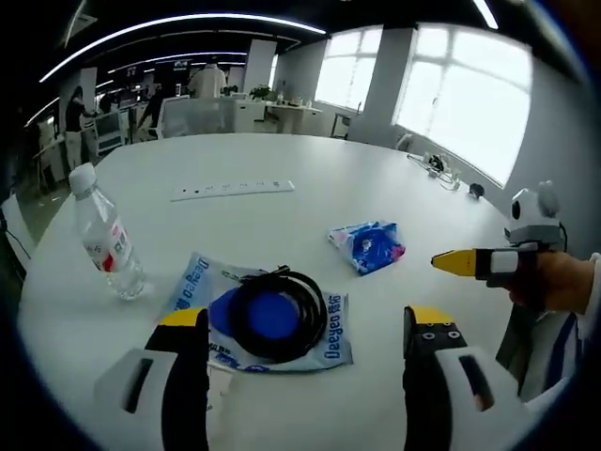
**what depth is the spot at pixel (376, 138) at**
approx. 2.643 meters

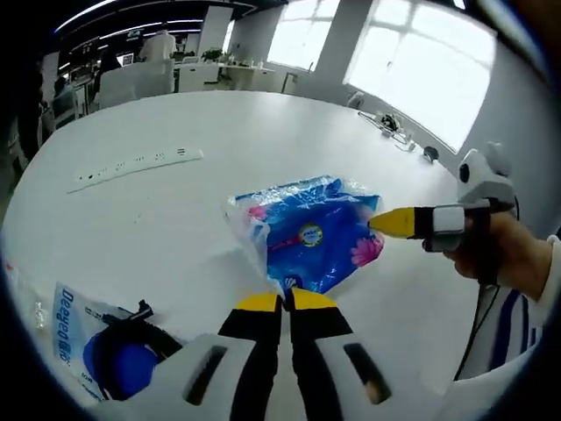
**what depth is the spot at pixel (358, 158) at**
approx. 0.470 meters

